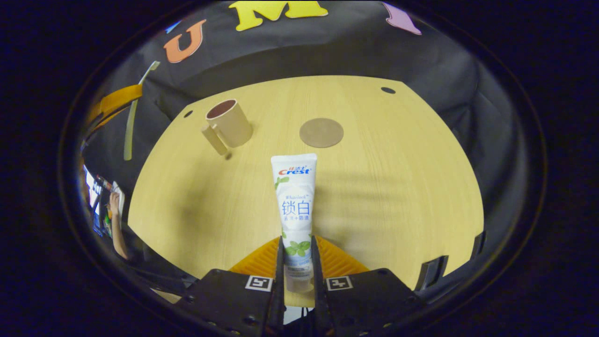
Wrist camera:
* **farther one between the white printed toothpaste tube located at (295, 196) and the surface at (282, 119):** The surface at (282, 119)
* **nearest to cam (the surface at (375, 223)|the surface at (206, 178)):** The surface at (375, 223)
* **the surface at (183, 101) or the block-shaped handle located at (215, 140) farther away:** The surface at (183, 101)
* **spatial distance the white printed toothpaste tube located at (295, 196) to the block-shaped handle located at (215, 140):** 0.21 m
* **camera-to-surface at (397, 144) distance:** 0.25 m
